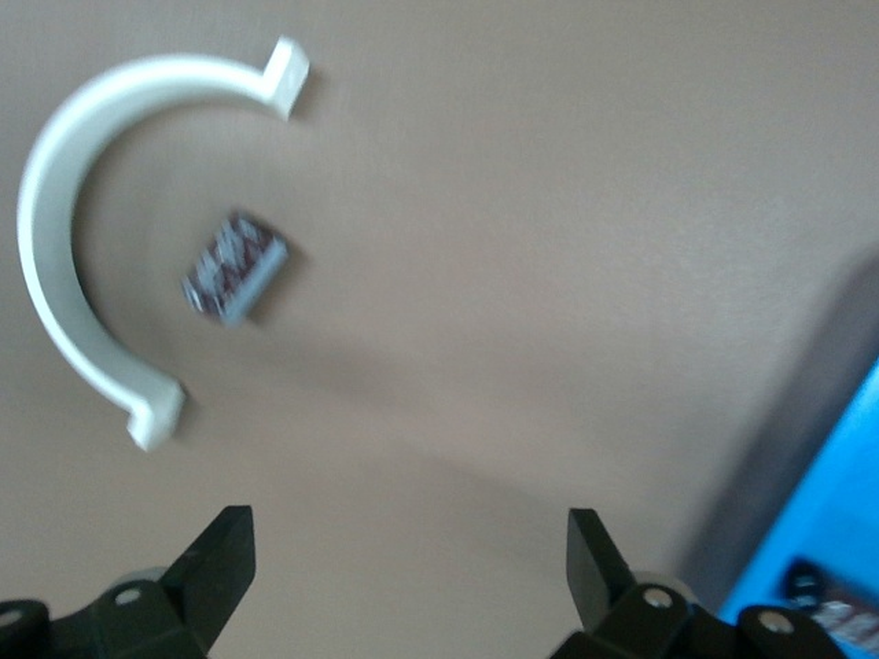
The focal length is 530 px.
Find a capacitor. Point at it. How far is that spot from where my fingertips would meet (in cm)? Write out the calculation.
Where the fingertips would meet: pixel (410, 536), depth: about 16.4 cm
Capacitor: pixel (235, 268), depth: about 23.7 cm
Ahead = object depth - fingertip depth = 23.7 - 16.4 = 7.3 cm
Right of the fingertips: about -8.3 cm
Down from the fingertips: about -9.2 cm
Straight-line distance = sqrt(ahead^2 + right^2 + down^2) = sqrt(7.3^2 + (-8.3)^2 + (-9.2)^2) = 14.4 cm
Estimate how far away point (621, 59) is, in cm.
24.5
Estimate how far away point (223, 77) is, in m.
0.226
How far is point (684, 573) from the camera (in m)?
0.292
